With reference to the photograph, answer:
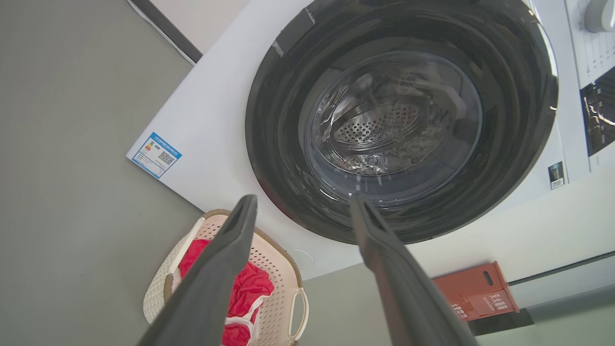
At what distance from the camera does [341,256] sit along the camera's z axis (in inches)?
25.34

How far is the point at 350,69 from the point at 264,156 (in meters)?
0.209

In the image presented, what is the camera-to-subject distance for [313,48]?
322 mm

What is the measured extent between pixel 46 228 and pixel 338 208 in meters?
0.525

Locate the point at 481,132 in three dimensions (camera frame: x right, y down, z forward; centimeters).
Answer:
(29.3, -5.4, 38.2)

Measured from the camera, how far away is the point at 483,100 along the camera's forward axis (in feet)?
1.151

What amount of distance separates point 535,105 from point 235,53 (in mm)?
448

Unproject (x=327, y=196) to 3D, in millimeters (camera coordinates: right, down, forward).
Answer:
(47, 66, 497)

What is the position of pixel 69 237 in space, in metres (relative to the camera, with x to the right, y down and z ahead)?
(-0.415, 0.128, 0.393)

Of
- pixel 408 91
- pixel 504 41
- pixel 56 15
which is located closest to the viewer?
pixel 504 41

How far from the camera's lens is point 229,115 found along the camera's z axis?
0.420 metres

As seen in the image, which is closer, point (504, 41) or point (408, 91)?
point (504, 41)

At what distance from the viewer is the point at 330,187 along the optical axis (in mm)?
496

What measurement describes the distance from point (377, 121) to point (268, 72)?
21.9 cm

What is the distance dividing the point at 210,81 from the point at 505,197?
1.826 feet

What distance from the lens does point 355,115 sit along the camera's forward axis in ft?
1.433

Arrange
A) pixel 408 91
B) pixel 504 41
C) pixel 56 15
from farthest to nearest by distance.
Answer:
pixel 56 15
pixel 408 91
pixel 504 41

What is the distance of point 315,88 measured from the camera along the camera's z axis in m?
0.376

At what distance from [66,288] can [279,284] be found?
398 millimetres

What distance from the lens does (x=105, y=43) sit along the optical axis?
64.7cm

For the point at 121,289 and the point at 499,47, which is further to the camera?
the point at 121,289

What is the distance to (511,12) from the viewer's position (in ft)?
0.872

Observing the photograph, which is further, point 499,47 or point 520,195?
point 520,195
